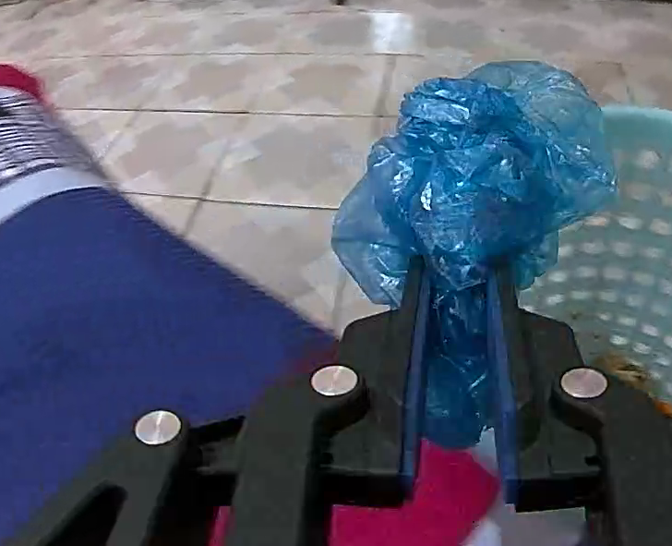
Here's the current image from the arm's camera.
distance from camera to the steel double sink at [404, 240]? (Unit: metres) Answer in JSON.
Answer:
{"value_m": null}
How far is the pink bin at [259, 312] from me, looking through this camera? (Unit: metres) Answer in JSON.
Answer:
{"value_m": null}
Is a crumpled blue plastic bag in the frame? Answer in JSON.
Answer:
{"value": true}
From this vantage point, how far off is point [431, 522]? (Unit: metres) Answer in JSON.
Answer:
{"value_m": 0.16}
